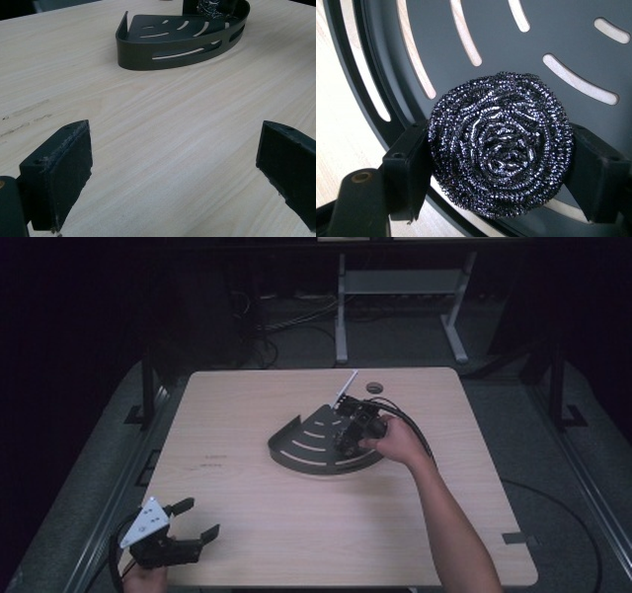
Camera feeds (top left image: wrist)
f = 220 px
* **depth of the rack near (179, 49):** 31.3 cm
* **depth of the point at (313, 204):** 7.3 cm
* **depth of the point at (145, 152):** 20.2 cm
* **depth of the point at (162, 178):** 18.3 cm
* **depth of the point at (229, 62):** 32.1 cm
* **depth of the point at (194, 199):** 17.0 cm
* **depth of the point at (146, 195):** 17.3 cm
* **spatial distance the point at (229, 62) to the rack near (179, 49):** 7.8 cm
